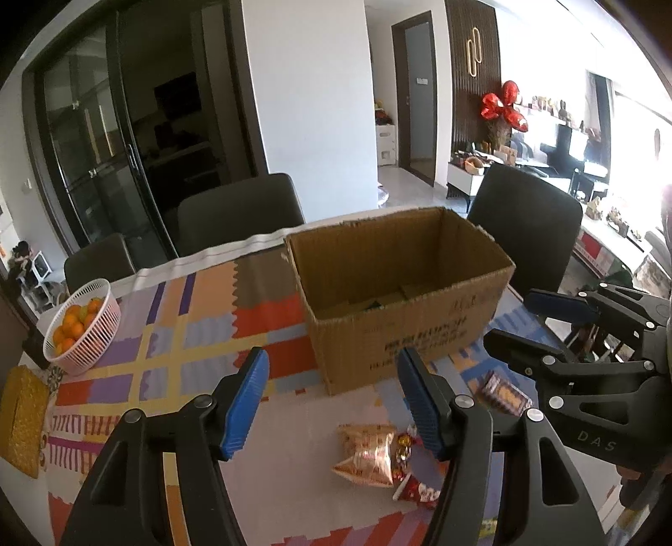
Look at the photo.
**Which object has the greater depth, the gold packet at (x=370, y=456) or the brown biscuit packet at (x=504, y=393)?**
The brown biscuit packet.

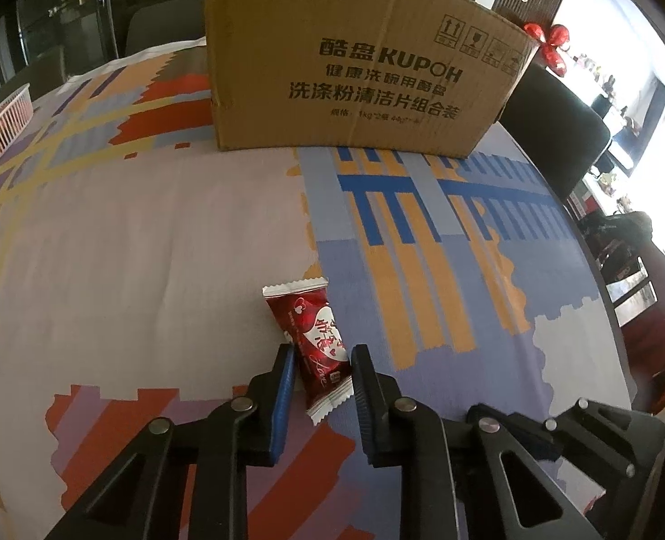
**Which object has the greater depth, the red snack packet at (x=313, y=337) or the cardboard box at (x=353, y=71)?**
The cardboard box.

